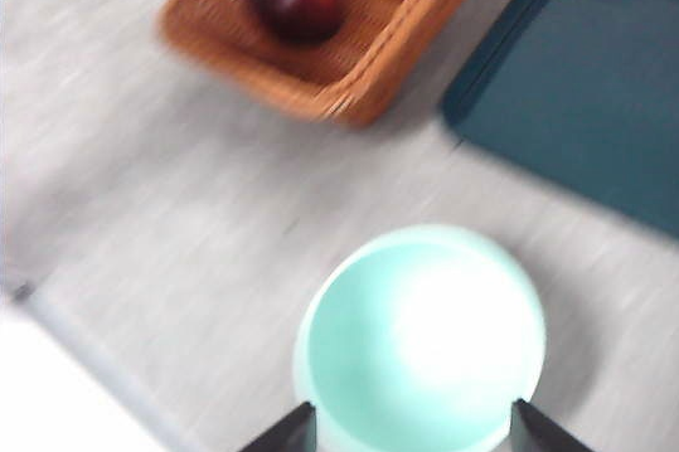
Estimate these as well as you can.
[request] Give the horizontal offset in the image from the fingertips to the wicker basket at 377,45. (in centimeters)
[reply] 2.0 centimeters to the left.
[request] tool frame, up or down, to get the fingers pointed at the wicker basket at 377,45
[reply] Up.
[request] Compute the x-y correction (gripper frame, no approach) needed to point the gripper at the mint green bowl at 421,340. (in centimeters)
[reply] 0.6 centimeters to the right, 7.8 centimeters down.
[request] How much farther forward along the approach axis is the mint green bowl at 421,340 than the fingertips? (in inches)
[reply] 7.4 inches.
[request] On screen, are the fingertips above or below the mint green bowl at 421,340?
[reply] Below.
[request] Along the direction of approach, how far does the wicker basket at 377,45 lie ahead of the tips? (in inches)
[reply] 10.1 inches.
